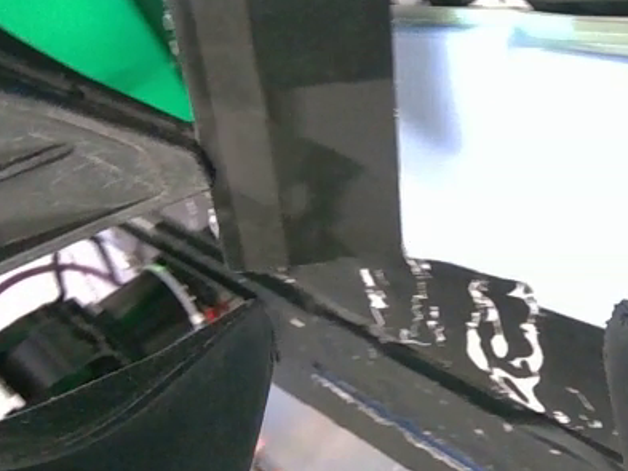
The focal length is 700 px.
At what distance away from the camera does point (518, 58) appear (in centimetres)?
18.4

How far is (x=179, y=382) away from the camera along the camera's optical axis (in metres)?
0.102

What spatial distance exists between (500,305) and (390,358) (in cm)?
13.0

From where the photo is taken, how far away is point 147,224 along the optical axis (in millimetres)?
561

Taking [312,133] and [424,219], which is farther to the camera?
[424,219]

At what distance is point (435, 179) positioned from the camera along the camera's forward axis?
0.245 m

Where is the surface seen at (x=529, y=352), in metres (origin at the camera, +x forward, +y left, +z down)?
(0.281, -0.090, 0.049)

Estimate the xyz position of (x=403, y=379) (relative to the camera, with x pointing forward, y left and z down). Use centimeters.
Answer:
(39.9, -5.3, 8.3)

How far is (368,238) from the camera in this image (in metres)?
0.197

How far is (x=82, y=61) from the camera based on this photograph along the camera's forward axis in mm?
335

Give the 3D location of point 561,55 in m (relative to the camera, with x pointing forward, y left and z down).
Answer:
(0.169, -0.063, -0.047)

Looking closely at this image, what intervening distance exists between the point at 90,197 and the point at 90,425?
0.122 m

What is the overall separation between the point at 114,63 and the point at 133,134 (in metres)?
0.172

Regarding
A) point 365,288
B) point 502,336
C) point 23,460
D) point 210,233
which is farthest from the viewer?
point 210,233

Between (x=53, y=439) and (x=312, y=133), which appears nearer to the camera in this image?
(x=53, y=439)

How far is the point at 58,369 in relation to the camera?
1.613 feet

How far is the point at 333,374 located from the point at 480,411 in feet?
0.460

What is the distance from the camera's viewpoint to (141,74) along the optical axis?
0.353m

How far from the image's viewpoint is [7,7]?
318mm

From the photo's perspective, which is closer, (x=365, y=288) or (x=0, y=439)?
(x=0, y=439)

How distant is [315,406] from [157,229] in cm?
18.0

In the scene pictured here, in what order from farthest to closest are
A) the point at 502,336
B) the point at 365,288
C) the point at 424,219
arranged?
the point at 365,288, the point at 502,336, the point at 424,219

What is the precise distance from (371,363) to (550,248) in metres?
0.219
